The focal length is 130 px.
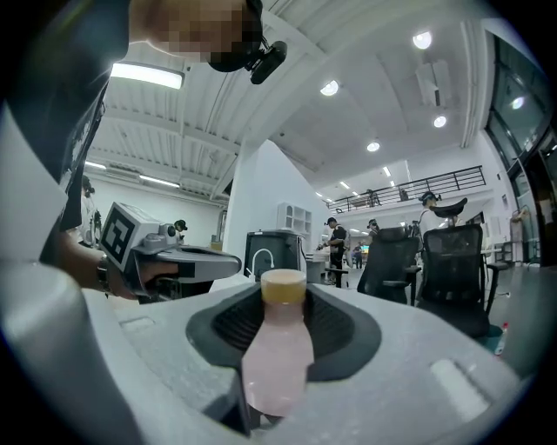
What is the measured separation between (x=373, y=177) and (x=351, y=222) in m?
3.213

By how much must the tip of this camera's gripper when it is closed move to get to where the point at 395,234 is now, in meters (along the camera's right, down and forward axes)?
(1.105, 0.069, 0.929)

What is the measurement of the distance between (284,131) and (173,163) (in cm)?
444.2

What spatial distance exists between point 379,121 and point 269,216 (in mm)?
5535

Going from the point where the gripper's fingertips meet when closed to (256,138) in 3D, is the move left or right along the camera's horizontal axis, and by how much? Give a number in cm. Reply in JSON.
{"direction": "left", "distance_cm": 36.8}

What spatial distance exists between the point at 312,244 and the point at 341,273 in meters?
2.569

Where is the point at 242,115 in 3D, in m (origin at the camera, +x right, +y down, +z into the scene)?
(-0.570, -1.546, 1.557)

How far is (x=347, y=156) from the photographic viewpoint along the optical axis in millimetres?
6010

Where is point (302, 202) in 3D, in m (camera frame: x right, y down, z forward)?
(0.599, -0.543, 3.755)

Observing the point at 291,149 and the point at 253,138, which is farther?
the point at 291,149

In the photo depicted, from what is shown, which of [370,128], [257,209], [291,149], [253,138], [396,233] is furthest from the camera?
[291,149]

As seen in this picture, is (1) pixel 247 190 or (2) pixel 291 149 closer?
(1) pixel 247 190

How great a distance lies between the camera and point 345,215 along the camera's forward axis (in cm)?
584.5

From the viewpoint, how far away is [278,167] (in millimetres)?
3370

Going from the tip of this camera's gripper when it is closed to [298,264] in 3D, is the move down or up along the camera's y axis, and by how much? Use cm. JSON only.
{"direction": "down", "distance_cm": 46.5}

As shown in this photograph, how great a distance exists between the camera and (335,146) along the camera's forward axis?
5512 mm

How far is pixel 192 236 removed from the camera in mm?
4151

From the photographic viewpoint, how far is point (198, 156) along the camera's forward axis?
96.32 inches

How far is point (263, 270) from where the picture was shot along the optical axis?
1.377 m

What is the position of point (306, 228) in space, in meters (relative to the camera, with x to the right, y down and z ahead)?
(0.671, 0.175, 3.478)

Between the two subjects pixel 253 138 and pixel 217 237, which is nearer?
pixel 253 138

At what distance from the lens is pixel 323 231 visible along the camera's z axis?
418.8 cm

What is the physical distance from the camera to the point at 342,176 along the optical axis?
6.591 metres

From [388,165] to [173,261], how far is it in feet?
25.460

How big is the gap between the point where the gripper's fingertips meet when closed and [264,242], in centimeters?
141.4

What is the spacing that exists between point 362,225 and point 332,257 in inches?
149.62

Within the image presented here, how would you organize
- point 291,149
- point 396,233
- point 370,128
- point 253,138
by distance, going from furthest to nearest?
point 291,149, point 370,128, point 253,138, point 396,233
